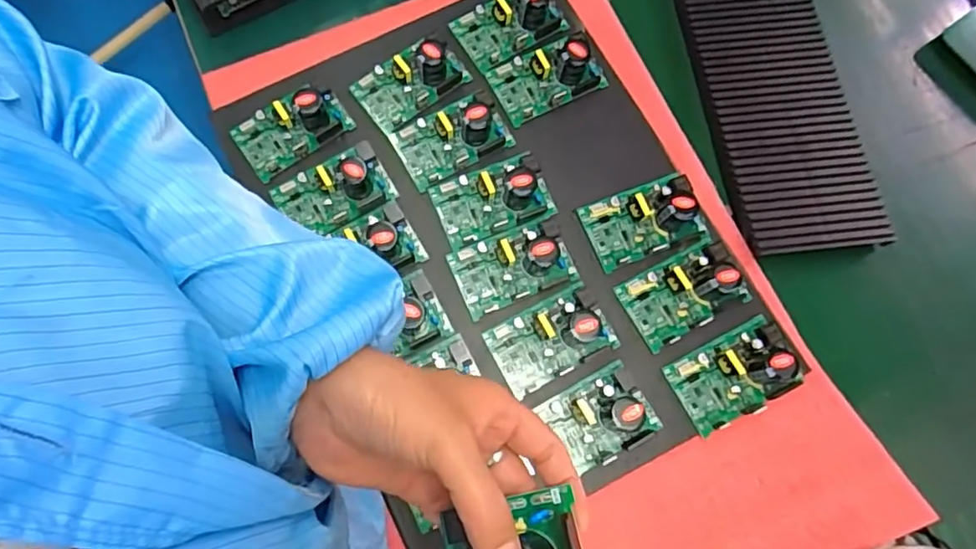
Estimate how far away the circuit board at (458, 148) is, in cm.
60.8
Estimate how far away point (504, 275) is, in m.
0.554
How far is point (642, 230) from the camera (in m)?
0.562
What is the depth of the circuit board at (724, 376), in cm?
54.7
